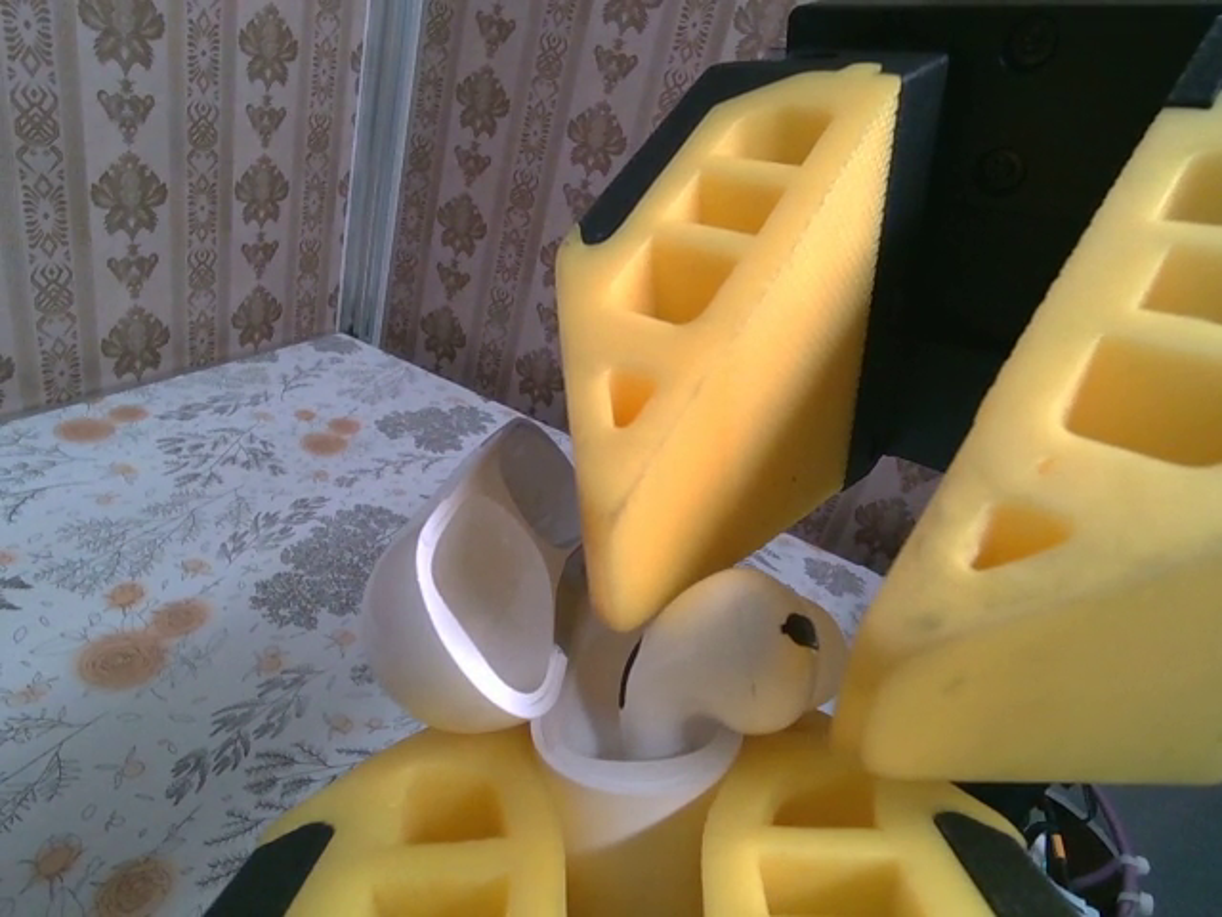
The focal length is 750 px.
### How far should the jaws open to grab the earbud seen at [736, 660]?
1.5 centimeters

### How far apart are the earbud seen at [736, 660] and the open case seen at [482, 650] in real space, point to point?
2.4 centimeters

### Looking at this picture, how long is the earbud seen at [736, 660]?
2.1 centimeters

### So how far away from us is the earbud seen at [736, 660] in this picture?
7.0 centimeters

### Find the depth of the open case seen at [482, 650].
6.9 centimeters

